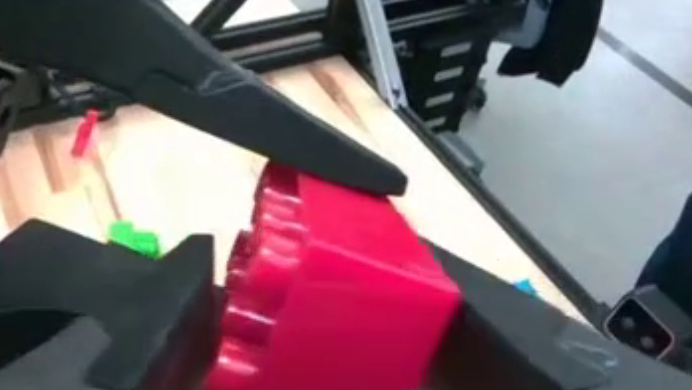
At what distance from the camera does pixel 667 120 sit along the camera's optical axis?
220.2 cm

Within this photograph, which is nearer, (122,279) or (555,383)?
(555,383)

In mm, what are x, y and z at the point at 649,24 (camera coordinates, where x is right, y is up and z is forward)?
(1140, 654, 2597)

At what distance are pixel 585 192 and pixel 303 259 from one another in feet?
6.353

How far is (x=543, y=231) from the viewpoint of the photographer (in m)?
1.770

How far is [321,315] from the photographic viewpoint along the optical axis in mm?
78

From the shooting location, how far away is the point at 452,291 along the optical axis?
8.5 cm

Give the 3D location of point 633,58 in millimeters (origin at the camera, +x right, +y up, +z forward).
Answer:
(1005, 489, 2423)

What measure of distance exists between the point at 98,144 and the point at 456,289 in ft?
1.890

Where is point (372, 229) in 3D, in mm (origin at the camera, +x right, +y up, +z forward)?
(3, -5, 94)

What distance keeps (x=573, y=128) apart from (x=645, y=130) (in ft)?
0.777

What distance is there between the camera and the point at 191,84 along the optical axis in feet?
0.338

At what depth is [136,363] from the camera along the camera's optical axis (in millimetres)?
63

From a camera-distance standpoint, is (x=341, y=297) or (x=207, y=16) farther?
(x=207, y=16)

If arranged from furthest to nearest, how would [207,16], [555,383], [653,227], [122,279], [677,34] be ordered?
[677,34] > [653,227] > [207,16] > [122,279] > [555,383]

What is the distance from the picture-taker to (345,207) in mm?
101

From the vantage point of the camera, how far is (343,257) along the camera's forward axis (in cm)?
7.7

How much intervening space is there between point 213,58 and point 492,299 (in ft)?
0.184

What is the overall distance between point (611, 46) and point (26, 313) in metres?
2.619

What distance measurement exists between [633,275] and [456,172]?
1239 mm

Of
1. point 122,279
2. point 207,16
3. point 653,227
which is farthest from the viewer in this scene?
point 653,227

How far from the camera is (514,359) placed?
0.071 meters
